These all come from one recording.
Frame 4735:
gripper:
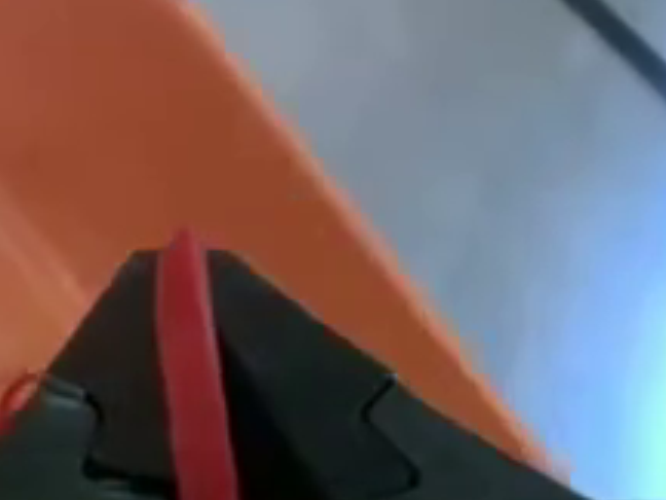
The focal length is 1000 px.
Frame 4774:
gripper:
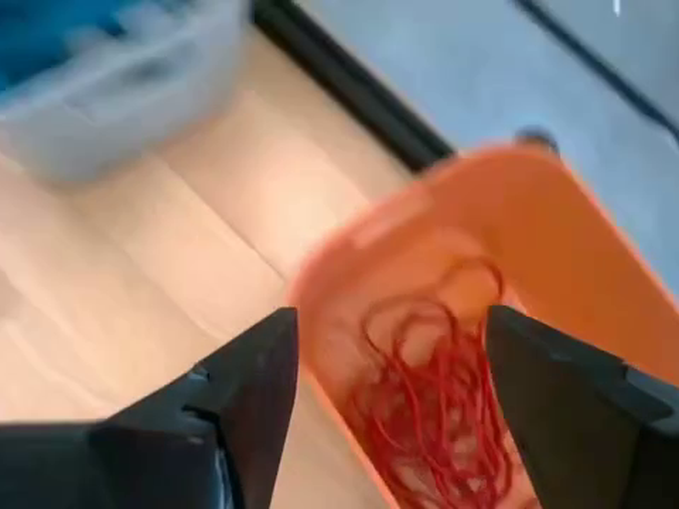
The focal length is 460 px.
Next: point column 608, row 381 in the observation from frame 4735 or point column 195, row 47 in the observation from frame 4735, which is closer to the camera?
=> The nearer one is point column 195, row 47 in the observation from frame 4735.
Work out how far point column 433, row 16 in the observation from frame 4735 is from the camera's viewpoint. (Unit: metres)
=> It's roughly 1.61 m from the lens.
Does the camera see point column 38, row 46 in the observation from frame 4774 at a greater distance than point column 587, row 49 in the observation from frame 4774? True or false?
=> false
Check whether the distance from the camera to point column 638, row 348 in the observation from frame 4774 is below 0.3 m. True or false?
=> true
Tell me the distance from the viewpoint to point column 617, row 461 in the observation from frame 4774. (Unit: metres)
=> About 0.06 m from the camera.
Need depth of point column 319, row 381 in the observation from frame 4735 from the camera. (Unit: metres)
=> Looks like 0.08 m.
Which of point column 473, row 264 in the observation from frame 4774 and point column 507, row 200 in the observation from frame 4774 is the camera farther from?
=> I'd go with point column 473, row 264 in the observation from frame 4774.
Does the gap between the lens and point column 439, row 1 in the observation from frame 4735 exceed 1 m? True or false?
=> true
